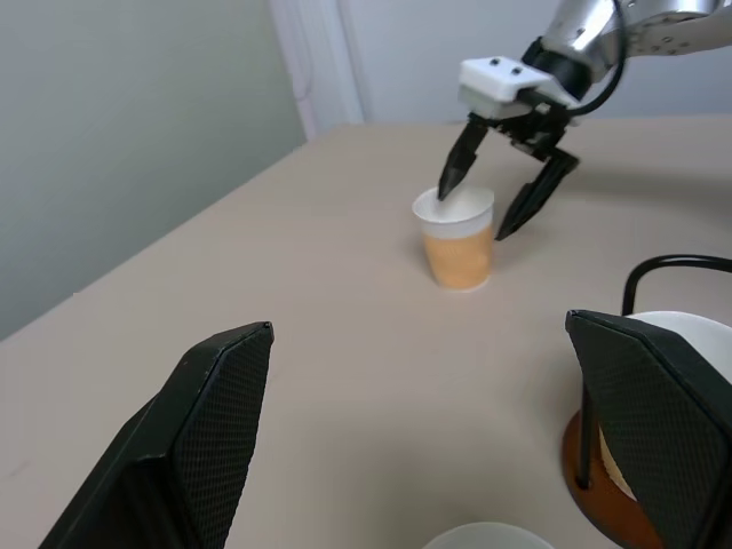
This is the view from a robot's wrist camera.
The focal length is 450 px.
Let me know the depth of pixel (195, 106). 833 mm
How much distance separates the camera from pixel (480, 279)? 419 mm
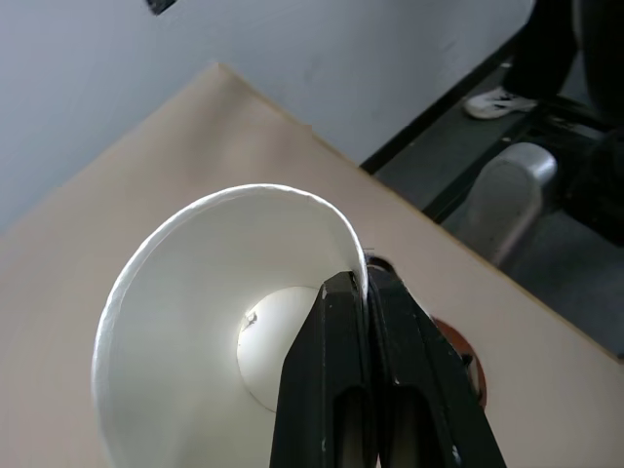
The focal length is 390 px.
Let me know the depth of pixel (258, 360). 146 mm
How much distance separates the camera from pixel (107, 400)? 89 mm
